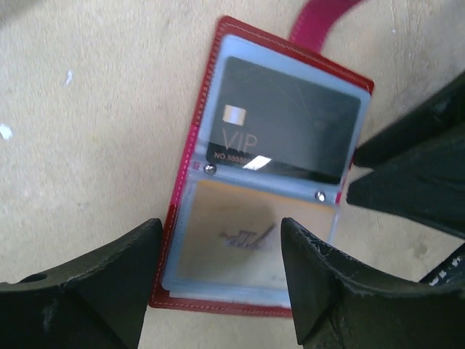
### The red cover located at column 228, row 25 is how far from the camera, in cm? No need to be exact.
Around 14 centimetres

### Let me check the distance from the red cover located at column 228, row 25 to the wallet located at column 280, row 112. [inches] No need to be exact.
Around 2 inches

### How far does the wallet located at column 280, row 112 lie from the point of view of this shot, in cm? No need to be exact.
Around 15 centimetres

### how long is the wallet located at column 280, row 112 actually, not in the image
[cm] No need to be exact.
Around 16 centimetres

